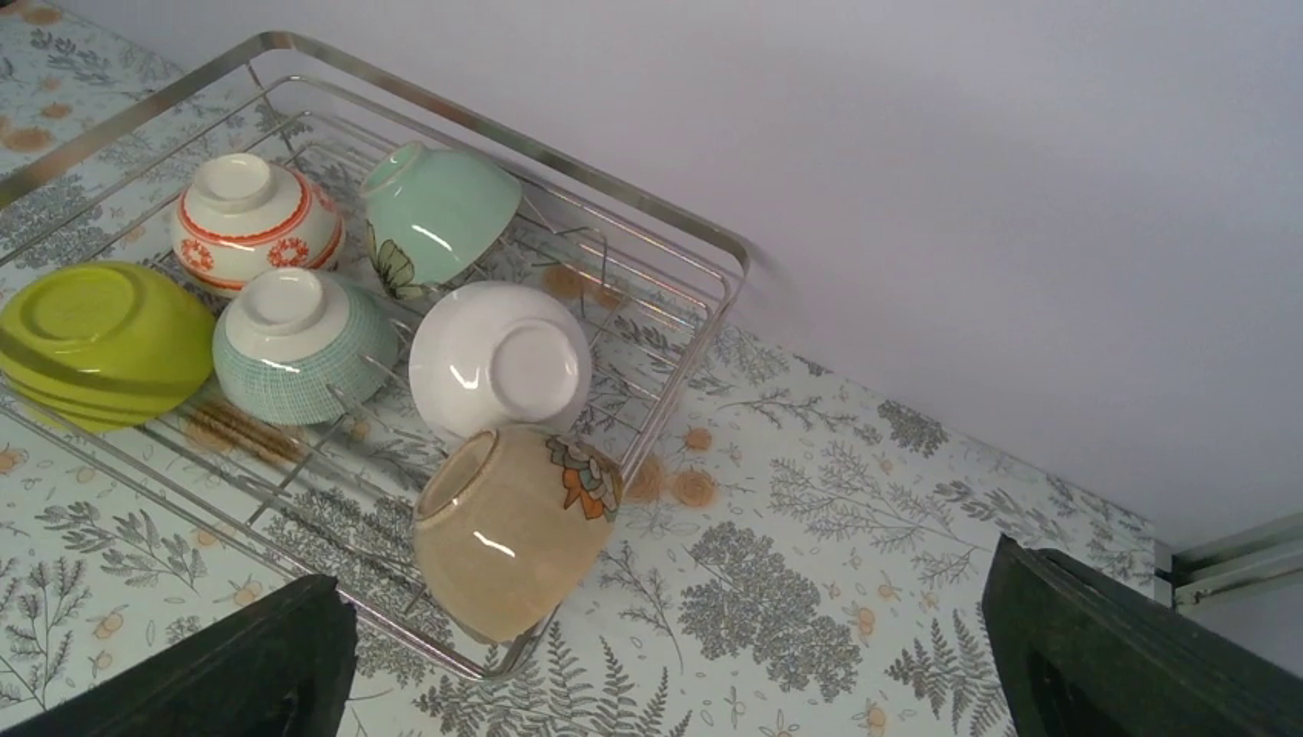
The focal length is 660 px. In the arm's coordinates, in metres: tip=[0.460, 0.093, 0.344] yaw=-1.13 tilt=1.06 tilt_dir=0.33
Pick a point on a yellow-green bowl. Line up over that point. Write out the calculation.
Yellow-green bowl: at (106, 330)
Where the gripper would land: below the image
Error right in the image ~ -0.281 m
Error up in the image ~ 0.202 m
Image right, in the arm's axes = (cos(yaw), sin(yaw)) = (cos(-1.13), sin(-1.13)) = (0.427, -0.904)
Image up, in the arm's axes = (-sin(yaw), cos(yaw)) = (0.904, 0.427)
Move = error right * image right + error up * image up = -0.281 * (0.427, -0.904) + 0.202 * (0.904, 0.427) = (0.063, 0.340) m
New position = tip + move = (0.460, 0.093) + (0.063, 0.340) = (0.523, 0.433) m
Distance to move = sqrt(0.063**2 + 0.340**2) = 0.346 m
Lined up before moving (within 0.02 m)? 0.346 >= 0.02, so no
